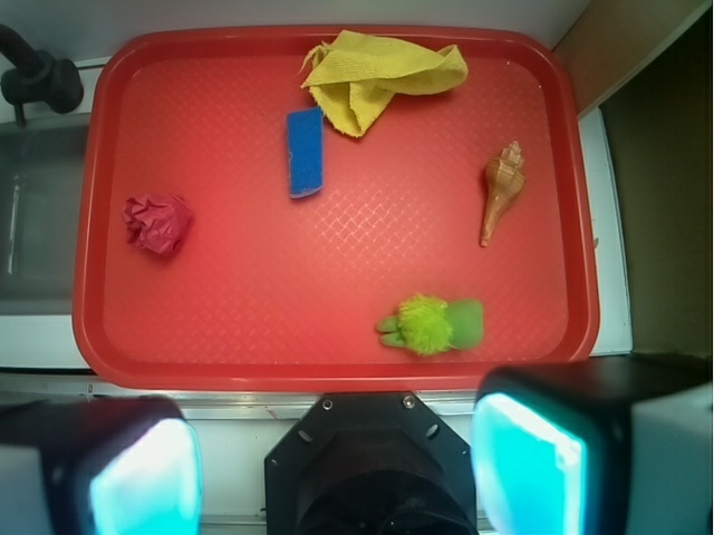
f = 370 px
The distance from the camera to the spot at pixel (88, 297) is 27.5 centimeters.
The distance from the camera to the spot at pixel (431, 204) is 29.8 centimeters.
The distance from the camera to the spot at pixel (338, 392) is 26.9 centimeters.
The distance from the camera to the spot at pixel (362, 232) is 29.4 centimeters.
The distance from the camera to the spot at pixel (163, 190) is 29.6 centimeters.
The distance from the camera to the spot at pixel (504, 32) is 30.6 centimeters.
